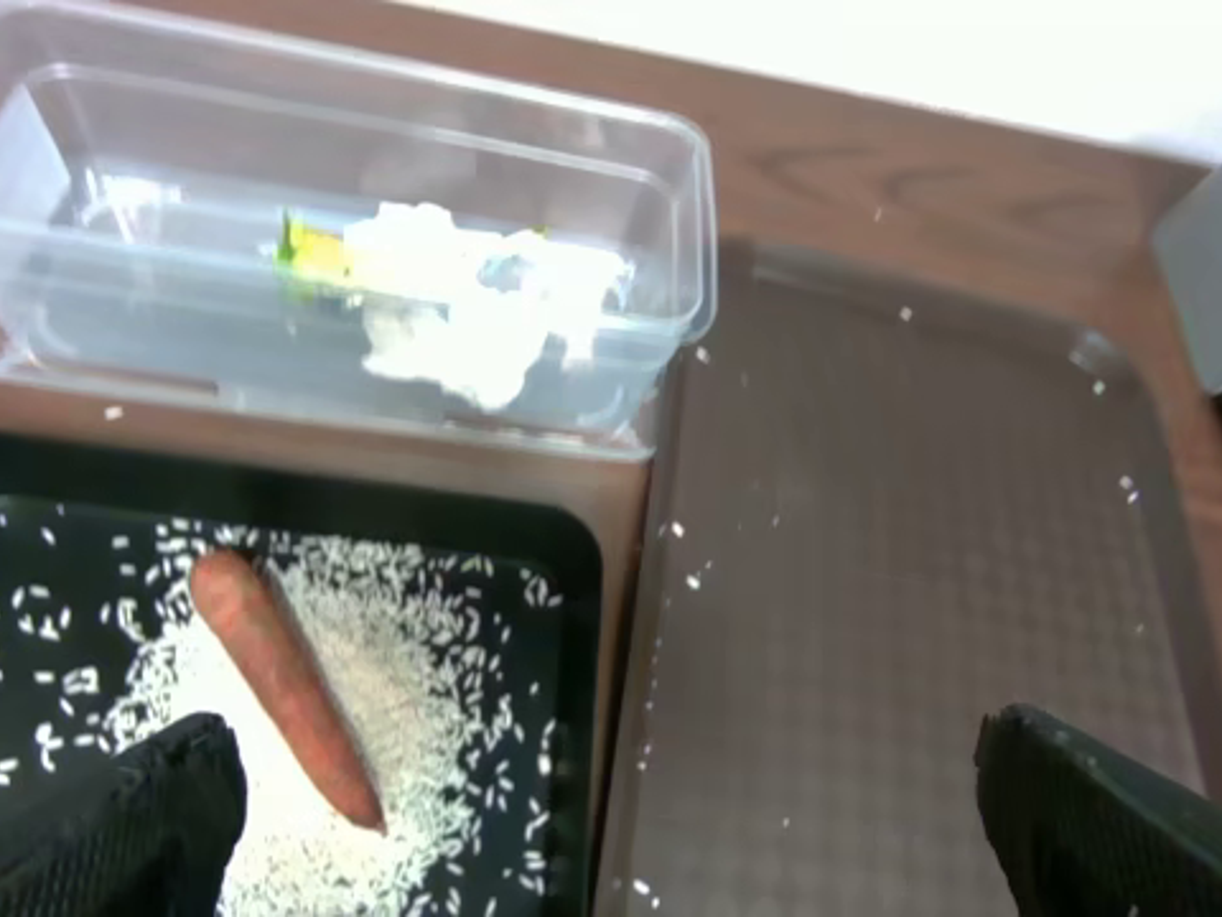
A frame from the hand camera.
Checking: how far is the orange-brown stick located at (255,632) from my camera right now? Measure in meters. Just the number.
0.309
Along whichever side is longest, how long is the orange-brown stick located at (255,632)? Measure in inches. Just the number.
4.9
